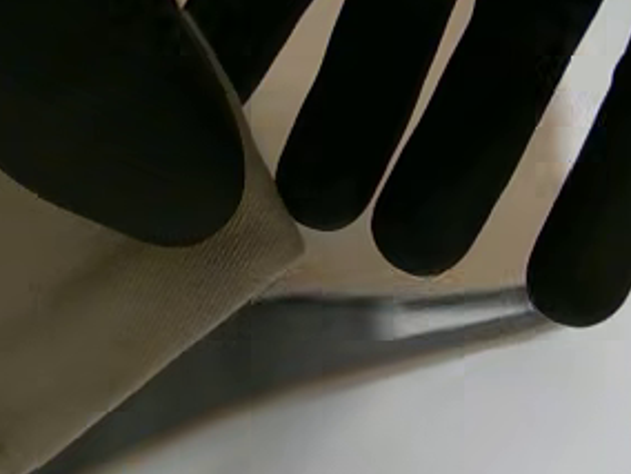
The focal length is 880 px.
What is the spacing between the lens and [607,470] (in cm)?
31.5

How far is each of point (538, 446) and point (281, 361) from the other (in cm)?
10.7

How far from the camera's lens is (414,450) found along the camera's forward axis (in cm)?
26.4

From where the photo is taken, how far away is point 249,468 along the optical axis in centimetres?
22.8

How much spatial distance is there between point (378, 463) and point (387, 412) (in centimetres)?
1.7

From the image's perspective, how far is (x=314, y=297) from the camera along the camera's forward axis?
0.26m

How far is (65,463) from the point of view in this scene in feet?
0.65

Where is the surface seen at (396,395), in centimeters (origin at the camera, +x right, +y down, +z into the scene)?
(2.5, 4.9, 26.8)

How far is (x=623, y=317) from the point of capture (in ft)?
1.17

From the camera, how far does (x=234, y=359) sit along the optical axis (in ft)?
0.78

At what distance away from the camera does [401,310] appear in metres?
0.28

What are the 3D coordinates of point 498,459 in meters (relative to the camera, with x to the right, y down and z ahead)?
(0.060, 0.073, 0.284)

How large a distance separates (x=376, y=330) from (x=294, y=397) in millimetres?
41

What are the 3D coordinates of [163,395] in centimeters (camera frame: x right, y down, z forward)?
(-3.9, 4.0, 22.1)

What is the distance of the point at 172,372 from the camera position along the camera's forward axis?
0.742ft
